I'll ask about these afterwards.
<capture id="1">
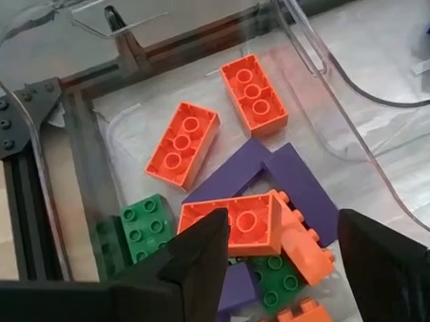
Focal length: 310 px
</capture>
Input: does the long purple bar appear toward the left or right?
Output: Right
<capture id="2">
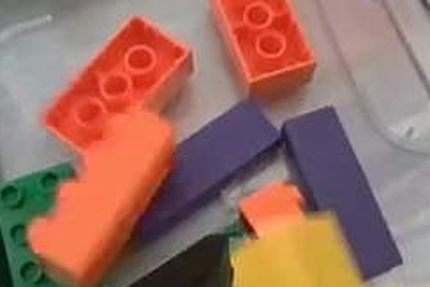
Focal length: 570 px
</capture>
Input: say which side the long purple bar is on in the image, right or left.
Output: Right
